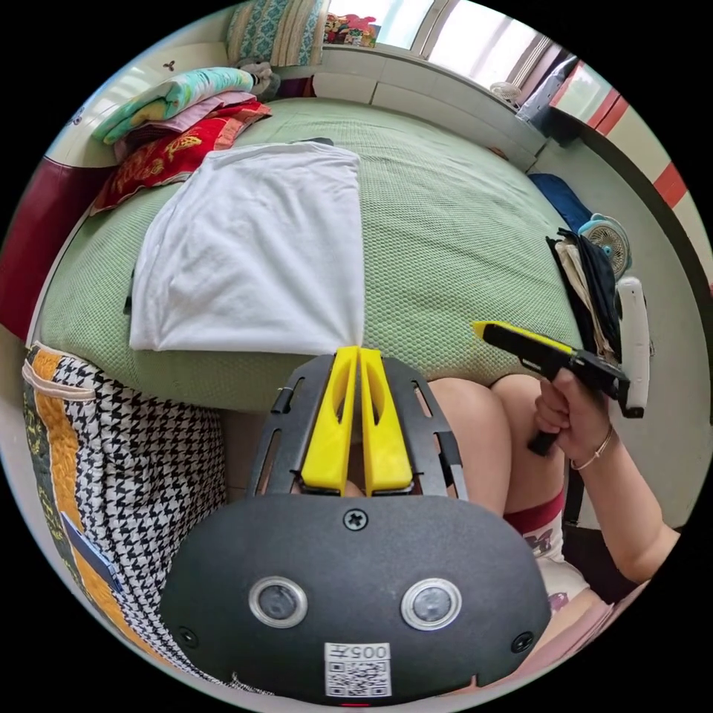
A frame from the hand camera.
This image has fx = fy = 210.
distance camera to the surface at x=402, y=248	28.9cm
the surface at x=306, y=213 vs the surface at x=529, y=451 nearer	the surface at x=529, y=451
farther one between the surface at x=195, y=444 and the surface at x=307, y=209	the surface at x=195, y=444
the surface at x=311, y=207 depth estimate	26.1cm
the surface at x=195, y=444–the surface at x=311, y=207 distance	52.0cm
the surface at x=441, y=267 distance from lens	29.7cm
